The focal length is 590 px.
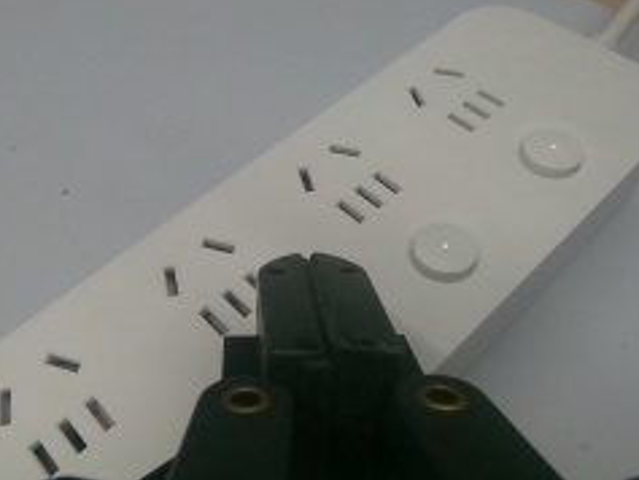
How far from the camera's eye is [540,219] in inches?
5.65

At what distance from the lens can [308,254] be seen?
132mm

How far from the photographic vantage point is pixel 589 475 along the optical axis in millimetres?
143

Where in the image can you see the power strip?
(117, 335)

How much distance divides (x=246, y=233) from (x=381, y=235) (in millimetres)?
31

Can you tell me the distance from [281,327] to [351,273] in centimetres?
2.1

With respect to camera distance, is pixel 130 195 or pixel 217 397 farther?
pixel 130 195

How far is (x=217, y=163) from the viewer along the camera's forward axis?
191 mm

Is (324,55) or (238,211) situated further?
(324,55)

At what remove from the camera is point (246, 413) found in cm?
6.8

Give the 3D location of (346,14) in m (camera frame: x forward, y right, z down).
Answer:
(0.238, 0.010, -0.089)

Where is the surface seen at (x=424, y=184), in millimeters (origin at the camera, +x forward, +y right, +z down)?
(146, 25, -13)

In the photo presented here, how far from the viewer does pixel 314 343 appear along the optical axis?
3.12 inches

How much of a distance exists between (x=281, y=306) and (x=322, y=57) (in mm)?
155

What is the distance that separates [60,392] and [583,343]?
0.432 feet

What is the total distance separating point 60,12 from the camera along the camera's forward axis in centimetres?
23.4

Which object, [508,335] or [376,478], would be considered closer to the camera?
[376,478]

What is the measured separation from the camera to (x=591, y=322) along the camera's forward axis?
0.549 ft
